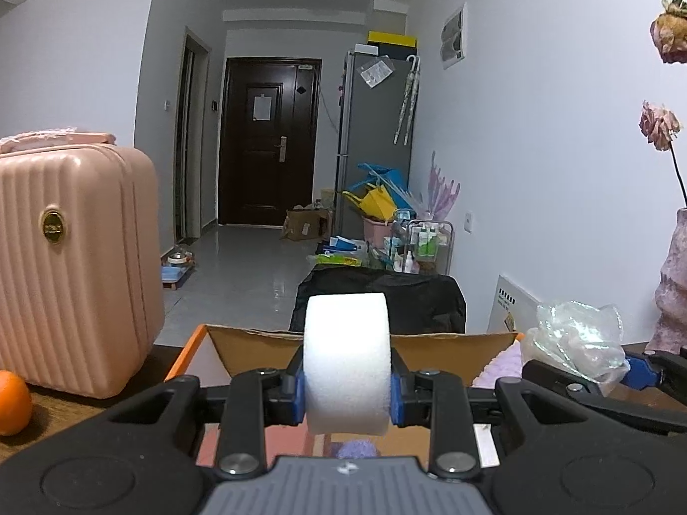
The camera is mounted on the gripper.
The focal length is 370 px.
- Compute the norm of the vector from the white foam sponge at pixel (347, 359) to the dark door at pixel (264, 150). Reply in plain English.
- A string stretched from the white foam sponge to the dark door would measure 180.9 inches.
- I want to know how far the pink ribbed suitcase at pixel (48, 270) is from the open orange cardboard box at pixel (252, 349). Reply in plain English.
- Between the pink ribbed suitcase and the open orange cardboard box, the distance is 8.1 inches.
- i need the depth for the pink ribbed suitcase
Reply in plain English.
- Along the camera's viewing axis, the pink ribbed suitcase is 9.2 inches out.
